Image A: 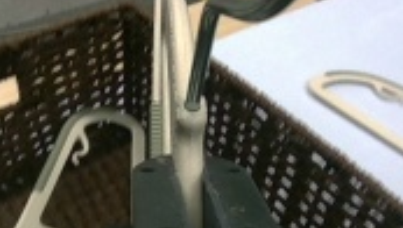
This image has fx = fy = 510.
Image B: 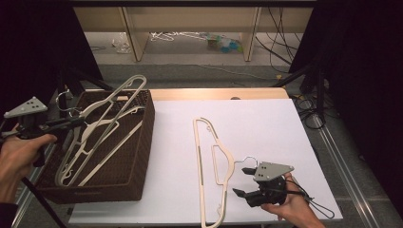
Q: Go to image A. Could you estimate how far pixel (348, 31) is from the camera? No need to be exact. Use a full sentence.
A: The depth of pixel (348, 31) is 22 inches.
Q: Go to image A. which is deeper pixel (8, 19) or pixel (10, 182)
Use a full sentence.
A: Of pixel (8, 19) and pixel (10, 182), the one with the larger depth is pixel (8, 19).
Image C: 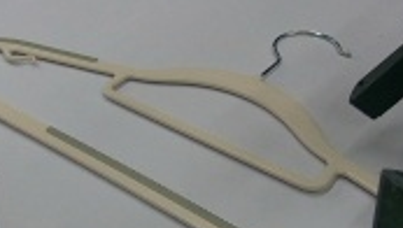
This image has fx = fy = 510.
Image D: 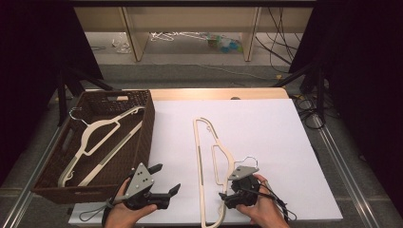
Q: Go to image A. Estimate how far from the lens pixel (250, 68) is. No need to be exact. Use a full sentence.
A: The range from the camera to pixel (250, 68) is 20 inches.
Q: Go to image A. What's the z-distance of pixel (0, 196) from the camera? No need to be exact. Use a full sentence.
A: From where the picture was taken, pixel (0, 196) is about 14 inches away.
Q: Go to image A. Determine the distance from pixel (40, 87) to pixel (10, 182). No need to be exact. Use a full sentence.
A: The estimated distance from pixel (10, 182) to pixel (40, 87) is 3 inches.
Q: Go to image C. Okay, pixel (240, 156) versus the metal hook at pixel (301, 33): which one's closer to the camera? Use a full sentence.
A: Of pixel (240, 156) and the metal hook at pixel (301, 33), nearest the camera position is pixel (240, 156).
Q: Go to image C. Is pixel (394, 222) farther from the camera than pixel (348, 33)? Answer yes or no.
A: No
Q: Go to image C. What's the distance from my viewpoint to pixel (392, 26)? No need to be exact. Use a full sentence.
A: The photo places pixel (392, 26) at a depth of 16 inches.
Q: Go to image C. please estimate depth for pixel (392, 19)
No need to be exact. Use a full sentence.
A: Seen from the camera, pixel (392, 19) lies at a depth of 17 inches.
